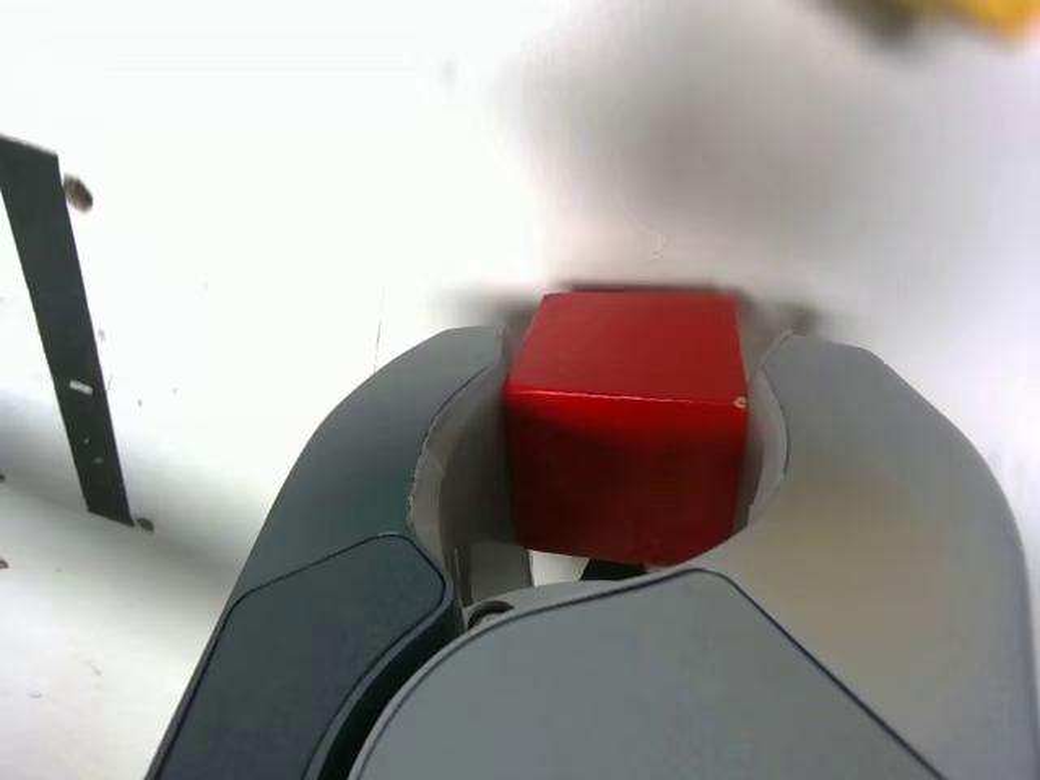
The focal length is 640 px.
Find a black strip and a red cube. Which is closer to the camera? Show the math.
Black strip: at (65, 324), depth ≈ 19.6 cm
Red cube: at (628, 421), depth ≈ 10.4 cm
Compare the depths: 10.4 < 19.6
Closer: red cube
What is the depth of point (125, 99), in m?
0.151
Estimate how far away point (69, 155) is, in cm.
16.3
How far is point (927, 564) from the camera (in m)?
0.061
